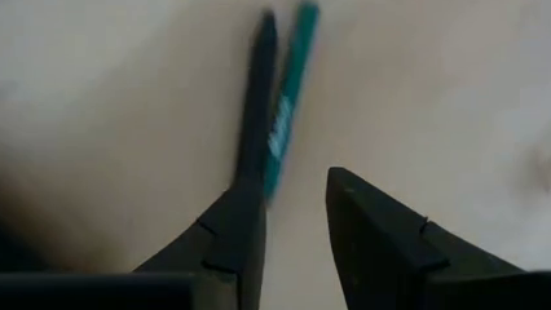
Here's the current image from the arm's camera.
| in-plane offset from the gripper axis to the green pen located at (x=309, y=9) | Right 11 mm / up 39 mm. |
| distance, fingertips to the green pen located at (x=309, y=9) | 82 mm. |
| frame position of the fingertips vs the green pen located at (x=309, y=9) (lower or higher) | Lower. |
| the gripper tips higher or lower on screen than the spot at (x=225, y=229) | Higher. |
